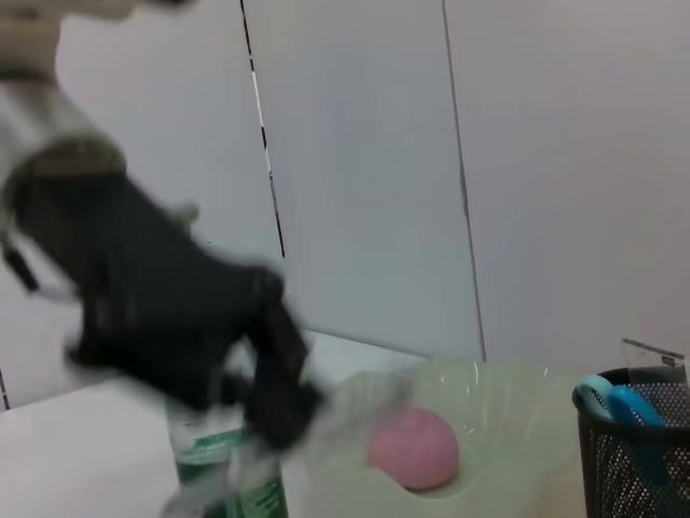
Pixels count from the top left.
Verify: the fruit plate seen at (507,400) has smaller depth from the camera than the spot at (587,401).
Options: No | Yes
No
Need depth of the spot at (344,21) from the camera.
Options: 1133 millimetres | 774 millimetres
774 millimetres
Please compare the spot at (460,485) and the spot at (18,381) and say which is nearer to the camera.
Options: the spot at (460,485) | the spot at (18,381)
the spot at (460,485)
